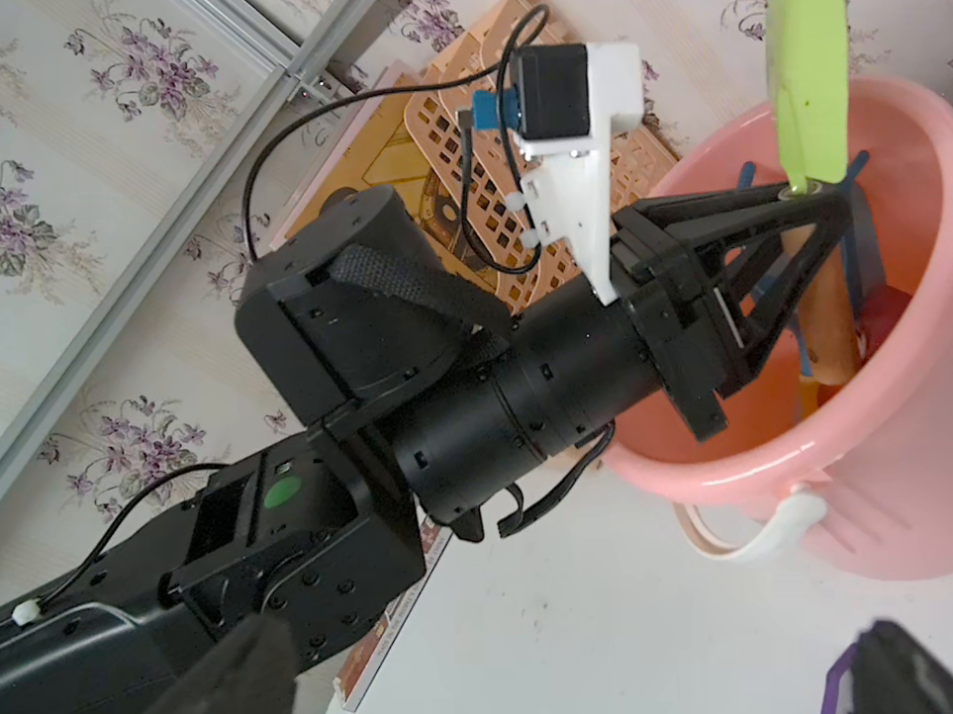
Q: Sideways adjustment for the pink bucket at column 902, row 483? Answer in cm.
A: 14.3 centimeters right, approximately.
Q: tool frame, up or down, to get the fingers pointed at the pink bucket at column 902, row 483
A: Go down.
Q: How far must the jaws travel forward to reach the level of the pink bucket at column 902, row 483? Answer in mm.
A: Estimated 152 millimeters.
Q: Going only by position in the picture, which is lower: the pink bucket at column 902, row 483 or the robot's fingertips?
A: The robot's fingertips are lower in the picture.
